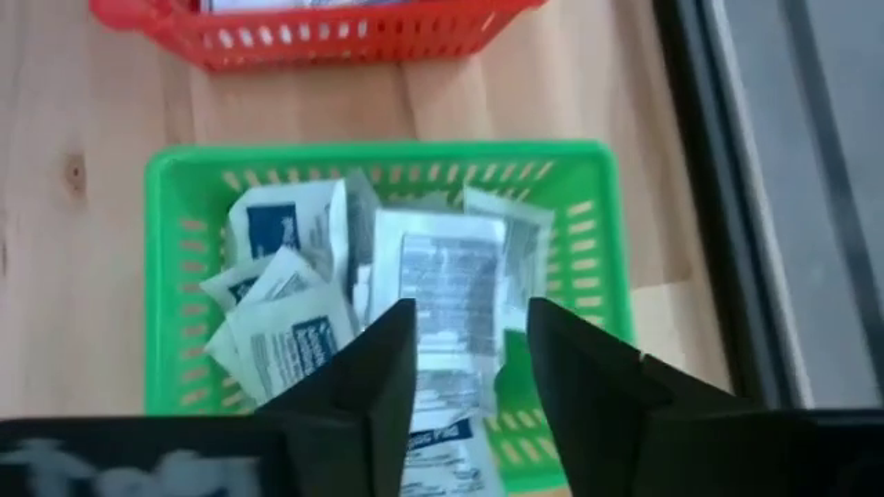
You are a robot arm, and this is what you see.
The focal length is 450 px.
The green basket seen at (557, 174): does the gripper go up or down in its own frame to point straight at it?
Up.
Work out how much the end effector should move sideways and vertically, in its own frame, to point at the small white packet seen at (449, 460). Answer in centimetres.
Left by 0.8 centimetres; down by 4.9 centimetres.
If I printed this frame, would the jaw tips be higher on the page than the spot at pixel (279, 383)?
Yes.
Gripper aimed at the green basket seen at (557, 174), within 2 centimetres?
No.
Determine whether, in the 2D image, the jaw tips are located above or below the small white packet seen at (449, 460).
Above.
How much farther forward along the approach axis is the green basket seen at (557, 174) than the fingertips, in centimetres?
~6.7 centimetres.
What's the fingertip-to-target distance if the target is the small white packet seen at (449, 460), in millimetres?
~50 millimetres.
